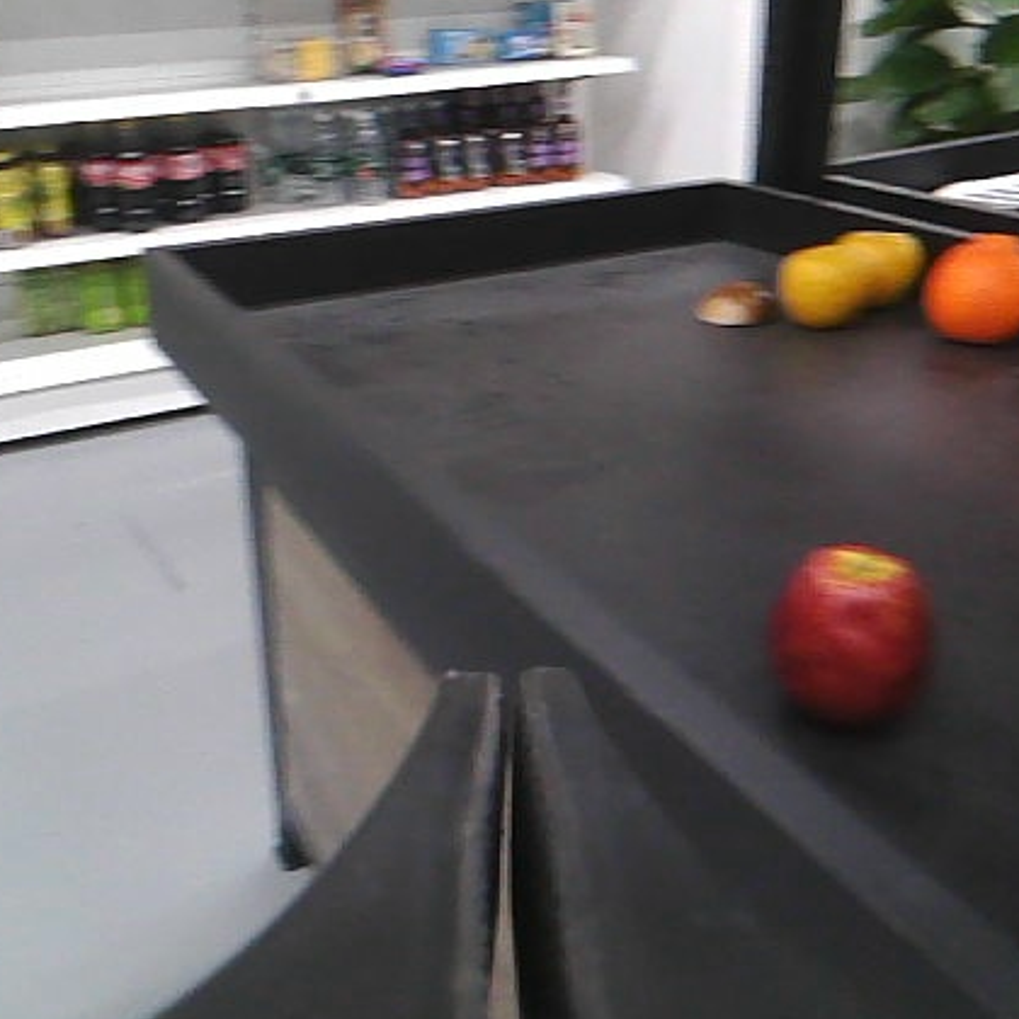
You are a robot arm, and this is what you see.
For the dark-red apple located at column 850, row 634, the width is 7.1 centimetres.
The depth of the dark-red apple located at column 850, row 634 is 52.5 centimetres.
